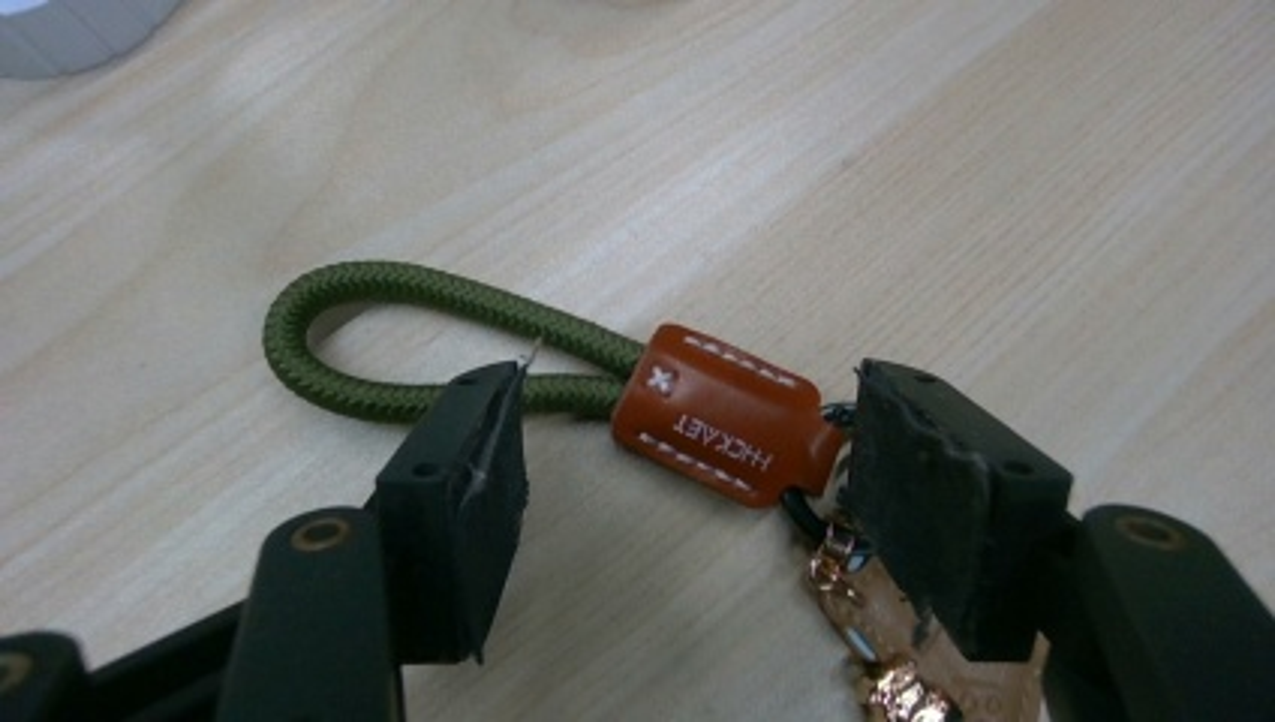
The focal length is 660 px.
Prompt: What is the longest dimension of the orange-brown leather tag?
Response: 3.7 cm

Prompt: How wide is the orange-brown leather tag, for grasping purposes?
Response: 2.3 cm

